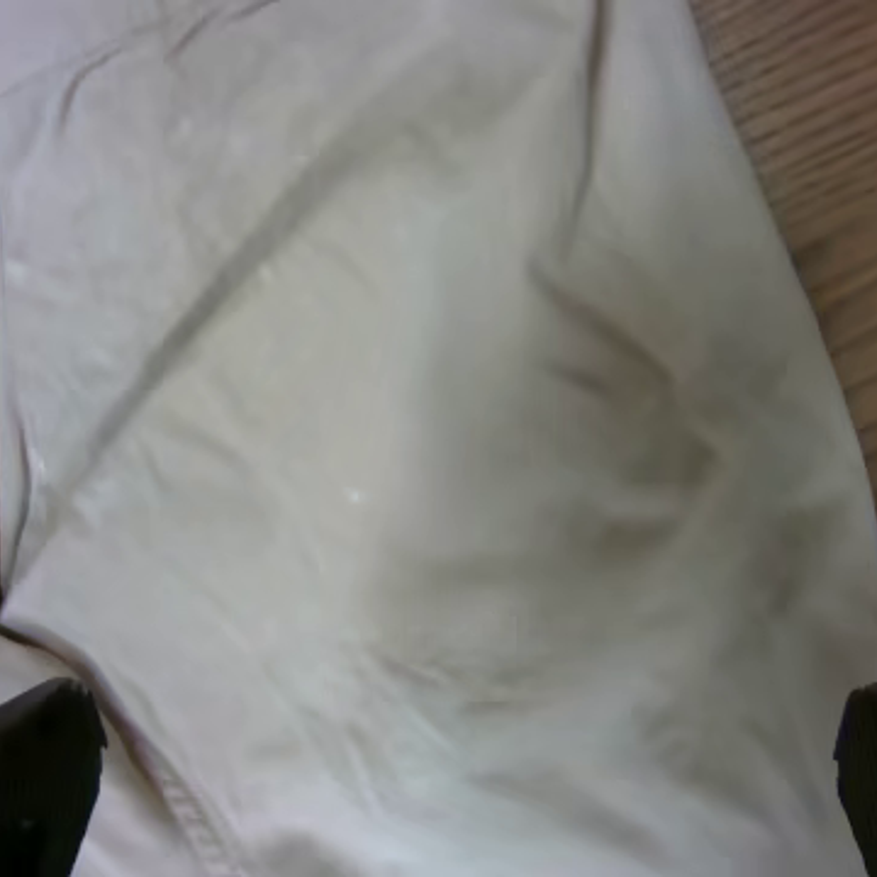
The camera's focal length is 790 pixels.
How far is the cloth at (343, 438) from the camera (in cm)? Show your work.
True span ≈ 27.4 cm
Edges: (1, 438), (853, 438)
Span in pixels = 853 − 1 = 852 px
Distance = focal length × true span / span in pixels = 790 × 27.4 / 852 = 25.4 cm
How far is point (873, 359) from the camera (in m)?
0.209
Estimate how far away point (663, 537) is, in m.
0.231
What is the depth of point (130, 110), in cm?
24.2
